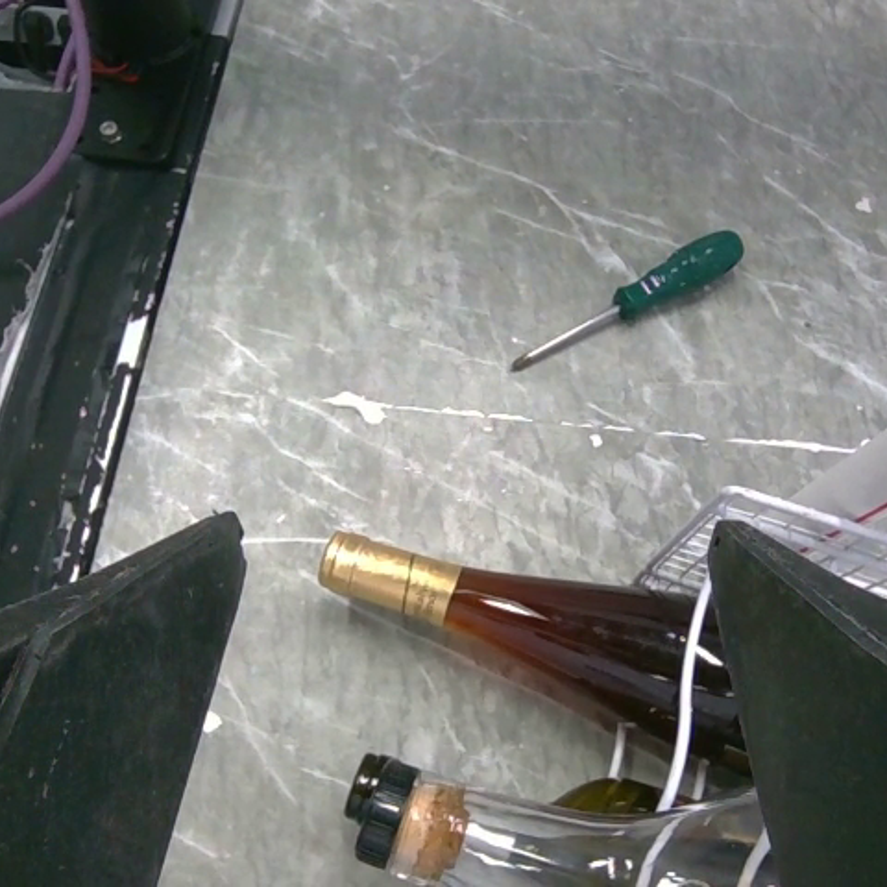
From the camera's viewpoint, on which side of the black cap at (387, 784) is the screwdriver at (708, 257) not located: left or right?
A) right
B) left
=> B
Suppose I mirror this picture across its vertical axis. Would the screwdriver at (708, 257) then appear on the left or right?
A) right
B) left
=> B
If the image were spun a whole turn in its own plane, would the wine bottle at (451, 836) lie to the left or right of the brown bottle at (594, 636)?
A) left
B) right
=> A
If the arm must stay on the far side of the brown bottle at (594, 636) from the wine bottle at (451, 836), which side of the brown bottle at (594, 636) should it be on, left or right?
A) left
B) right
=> B
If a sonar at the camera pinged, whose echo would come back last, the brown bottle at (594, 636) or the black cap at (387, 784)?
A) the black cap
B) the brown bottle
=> B
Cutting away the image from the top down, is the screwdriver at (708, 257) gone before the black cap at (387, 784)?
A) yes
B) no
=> A
